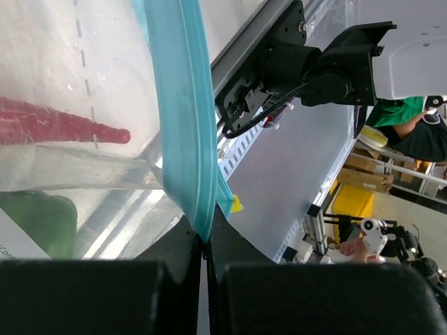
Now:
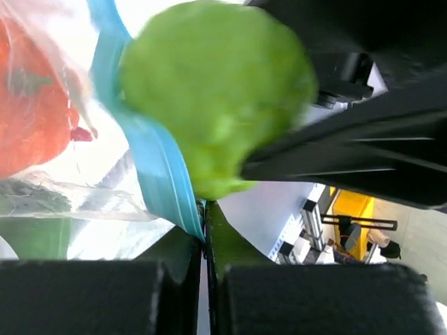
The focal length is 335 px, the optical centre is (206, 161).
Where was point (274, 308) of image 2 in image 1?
on the gripper
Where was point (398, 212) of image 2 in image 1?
[398, 212]
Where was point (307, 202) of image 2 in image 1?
[311, 206]
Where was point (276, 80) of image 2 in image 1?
moved
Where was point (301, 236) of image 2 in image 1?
[304, 240]
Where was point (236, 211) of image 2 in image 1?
[242, 219]
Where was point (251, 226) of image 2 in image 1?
[256, 233]
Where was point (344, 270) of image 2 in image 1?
on the gripper
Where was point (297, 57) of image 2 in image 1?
moved
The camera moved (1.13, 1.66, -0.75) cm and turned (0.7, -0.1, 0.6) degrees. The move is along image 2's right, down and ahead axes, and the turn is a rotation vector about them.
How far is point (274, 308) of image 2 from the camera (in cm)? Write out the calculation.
Match in image 1: it moves with the camera, so can't triangulate
Estimated depth ≈ 3.1 cm
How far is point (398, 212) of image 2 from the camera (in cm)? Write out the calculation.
Match in image 1: (398, 212)
Lens distortion: small
With the camera's turn undone = (398, 212) rotated by (-0.7, 0.1, -0.6) degrees = (400, 214)
Shift in x = 400 − 398 = 2 px, too small to triangulate
Estimated depth ≈ 418.3 cm
